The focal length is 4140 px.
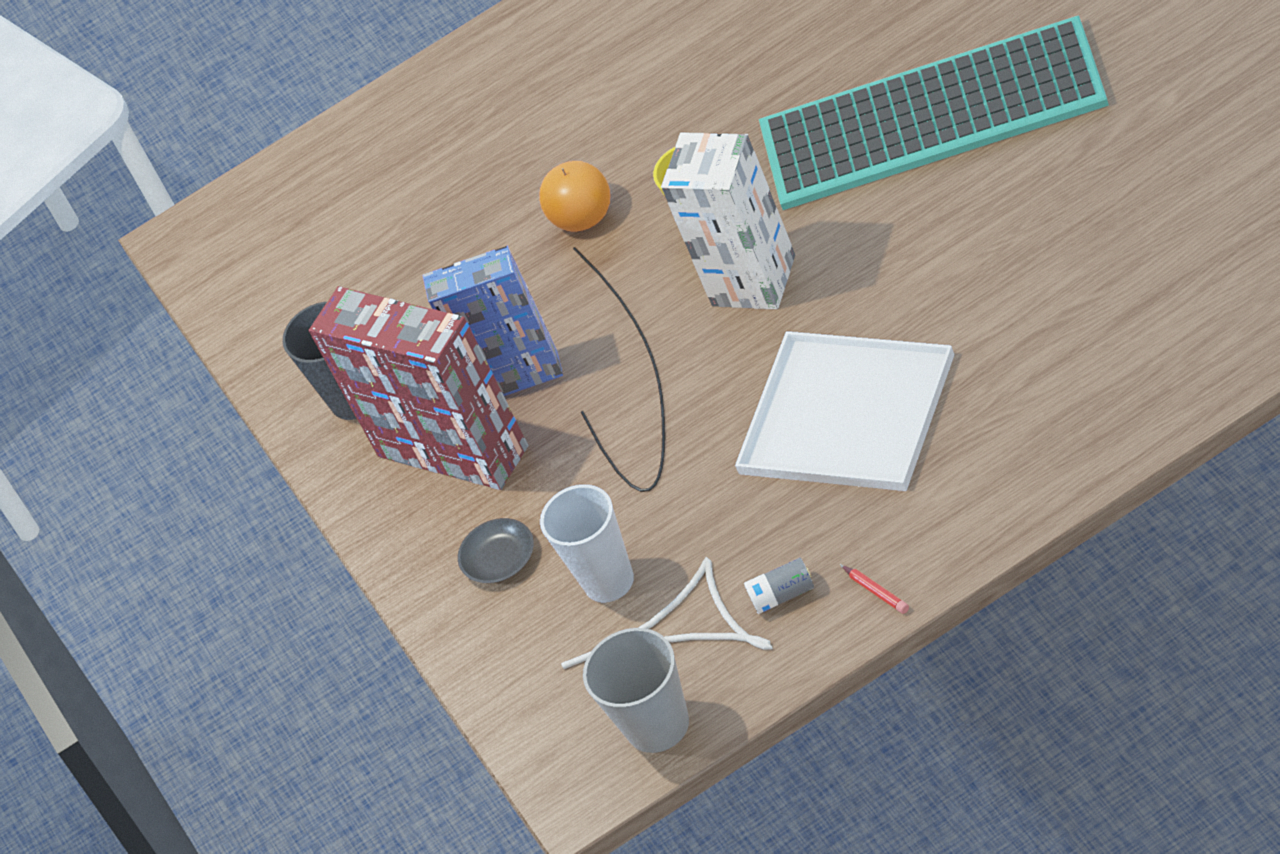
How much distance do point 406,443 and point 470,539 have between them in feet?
0.44

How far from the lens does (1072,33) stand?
172.52 inches

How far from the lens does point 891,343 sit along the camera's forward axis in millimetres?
4191

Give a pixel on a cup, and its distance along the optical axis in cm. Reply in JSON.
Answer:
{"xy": [639, 688], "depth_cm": 399.8}

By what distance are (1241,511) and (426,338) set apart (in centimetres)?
120.6

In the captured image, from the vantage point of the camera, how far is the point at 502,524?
419.3 centimetres

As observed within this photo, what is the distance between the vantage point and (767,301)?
4273 mm

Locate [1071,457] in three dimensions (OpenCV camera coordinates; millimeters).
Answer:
(422, 30, 4053)

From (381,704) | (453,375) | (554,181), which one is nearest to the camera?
(453,375)

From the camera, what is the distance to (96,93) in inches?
203.97

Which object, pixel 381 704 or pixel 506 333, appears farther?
pixel 381 704

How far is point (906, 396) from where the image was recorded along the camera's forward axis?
13.634 feet

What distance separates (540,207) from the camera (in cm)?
446.8

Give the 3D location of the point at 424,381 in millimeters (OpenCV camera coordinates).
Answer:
(-214, -45, 4121)

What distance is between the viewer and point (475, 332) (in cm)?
423.5

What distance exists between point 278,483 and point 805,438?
1322mm

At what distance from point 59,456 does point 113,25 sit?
2.598ft

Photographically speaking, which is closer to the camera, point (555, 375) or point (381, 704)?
point (555, 375)
